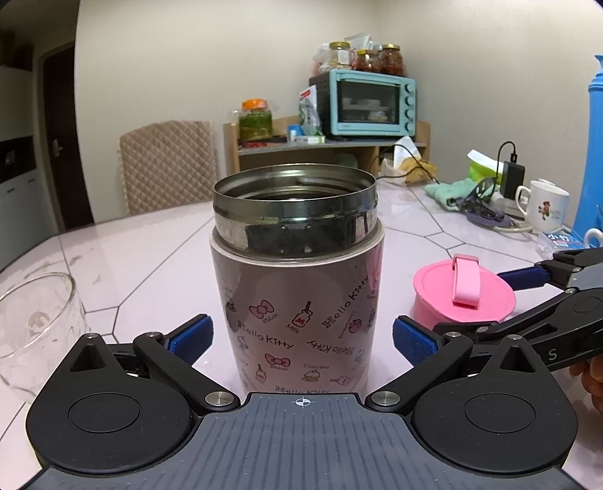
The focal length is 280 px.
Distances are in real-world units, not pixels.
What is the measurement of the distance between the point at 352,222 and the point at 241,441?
0.081 m

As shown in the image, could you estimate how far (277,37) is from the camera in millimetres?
1060

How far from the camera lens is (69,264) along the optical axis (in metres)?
0.330

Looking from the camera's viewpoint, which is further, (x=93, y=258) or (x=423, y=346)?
(x=93, y=258)

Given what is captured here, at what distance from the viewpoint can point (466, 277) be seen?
0.615 ft

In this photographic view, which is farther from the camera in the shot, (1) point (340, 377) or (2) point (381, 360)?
(2) point (381, 360)

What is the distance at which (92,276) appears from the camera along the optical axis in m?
0.300

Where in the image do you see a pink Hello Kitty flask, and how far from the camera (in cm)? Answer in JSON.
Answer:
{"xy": [298, 294], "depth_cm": 10.4}

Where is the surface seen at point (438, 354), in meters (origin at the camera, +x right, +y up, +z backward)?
(0.045, -0.034, -0.080)

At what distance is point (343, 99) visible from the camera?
1049 millimetres

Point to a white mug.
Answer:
(547,205)

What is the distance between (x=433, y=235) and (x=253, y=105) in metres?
0.980

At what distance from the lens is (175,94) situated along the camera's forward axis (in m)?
1.031

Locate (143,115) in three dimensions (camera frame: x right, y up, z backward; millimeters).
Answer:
(-710, 599, -1020)

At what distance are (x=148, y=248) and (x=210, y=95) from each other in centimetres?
101.1

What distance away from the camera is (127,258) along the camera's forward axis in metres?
0.341

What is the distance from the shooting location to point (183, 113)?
1.081m

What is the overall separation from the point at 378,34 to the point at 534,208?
137.3 cm

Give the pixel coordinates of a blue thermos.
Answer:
(592, 151)

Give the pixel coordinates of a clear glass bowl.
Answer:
(34, 317)
